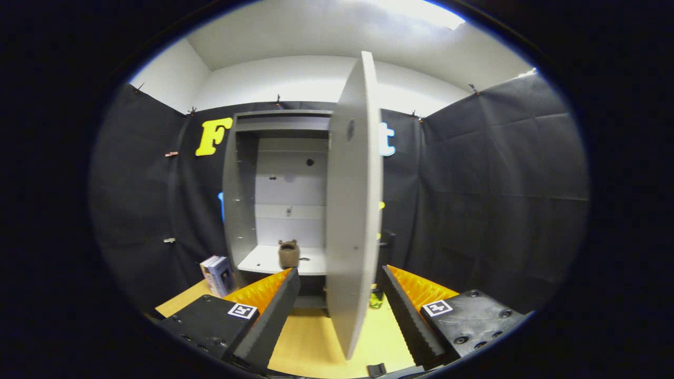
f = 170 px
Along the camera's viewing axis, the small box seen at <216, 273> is five hundred thirty-seven millimetres out.
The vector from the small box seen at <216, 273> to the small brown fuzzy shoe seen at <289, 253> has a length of four hundred twelve millimetres.
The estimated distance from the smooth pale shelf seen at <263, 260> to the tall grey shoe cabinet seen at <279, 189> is three hundred seventy-three millimetres.
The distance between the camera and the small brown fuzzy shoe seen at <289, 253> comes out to five hundred thirty-five millimetres.
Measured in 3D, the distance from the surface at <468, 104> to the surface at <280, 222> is one thousand two hundred twenty-one millimetres.
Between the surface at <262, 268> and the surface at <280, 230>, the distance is two hundred ninety millimetres.
